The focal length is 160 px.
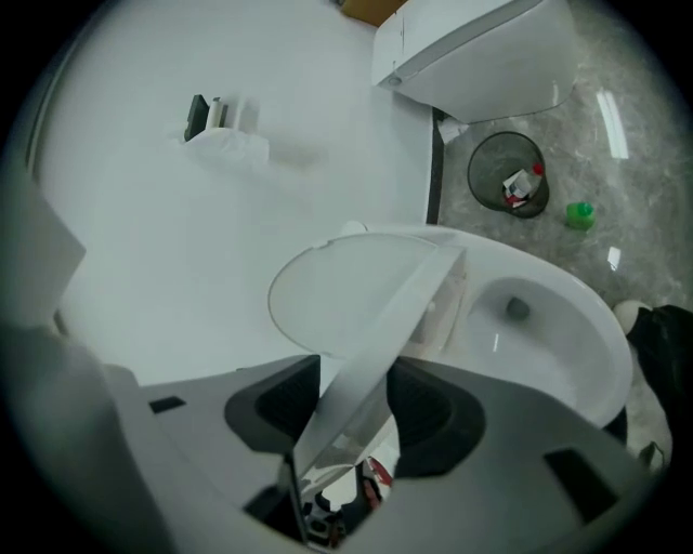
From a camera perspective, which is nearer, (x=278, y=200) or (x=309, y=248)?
(x=309, y=248)

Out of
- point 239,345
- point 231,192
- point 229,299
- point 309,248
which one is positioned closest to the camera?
point 309,248

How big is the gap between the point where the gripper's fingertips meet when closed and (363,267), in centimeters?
25.9

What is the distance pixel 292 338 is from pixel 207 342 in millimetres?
565

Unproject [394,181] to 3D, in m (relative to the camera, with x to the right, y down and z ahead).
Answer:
(0.207, -0.444, 0.690)

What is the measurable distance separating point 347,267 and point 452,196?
782 mm

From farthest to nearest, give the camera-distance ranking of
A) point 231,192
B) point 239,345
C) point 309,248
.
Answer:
point 239,345 → point 231,192 → point 309,248

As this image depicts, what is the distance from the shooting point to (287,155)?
0.495m

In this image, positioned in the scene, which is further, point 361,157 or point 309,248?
point 361,157

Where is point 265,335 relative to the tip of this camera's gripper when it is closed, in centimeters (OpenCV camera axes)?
(-38.7, 22.9, 58.0)

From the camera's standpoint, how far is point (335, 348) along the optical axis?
422 millimetres

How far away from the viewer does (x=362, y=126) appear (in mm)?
549

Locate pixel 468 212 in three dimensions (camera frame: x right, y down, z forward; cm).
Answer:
(57.4, -30.8, 66.6)

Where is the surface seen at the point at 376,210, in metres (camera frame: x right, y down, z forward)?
(0.117, -0.296, 0.706)

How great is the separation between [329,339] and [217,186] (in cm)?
63.1

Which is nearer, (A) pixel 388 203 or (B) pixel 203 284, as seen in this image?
(B) pixel 203 284

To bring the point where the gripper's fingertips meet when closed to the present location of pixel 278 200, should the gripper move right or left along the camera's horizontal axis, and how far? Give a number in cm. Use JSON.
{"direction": "left", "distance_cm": 25.5}

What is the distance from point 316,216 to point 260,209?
214 mm

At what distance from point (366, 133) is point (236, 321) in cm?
98.8

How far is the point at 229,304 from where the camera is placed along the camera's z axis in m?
0.578

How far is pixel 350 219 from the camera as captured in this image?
0.672 meters

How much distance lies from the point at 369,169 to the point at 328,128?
0.240 m

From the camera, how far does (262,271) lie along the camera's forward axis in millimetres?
597

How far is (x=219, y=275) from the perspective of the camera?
531 millimetres

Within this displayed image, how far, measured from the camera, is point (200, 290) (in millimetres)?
514

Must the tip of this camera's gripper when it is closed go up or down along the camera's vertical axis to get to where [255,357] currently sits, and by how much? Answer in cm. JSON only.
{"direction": "down", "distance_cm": 35.5}

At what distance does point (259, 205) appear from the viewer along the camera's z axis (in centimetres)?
51.8
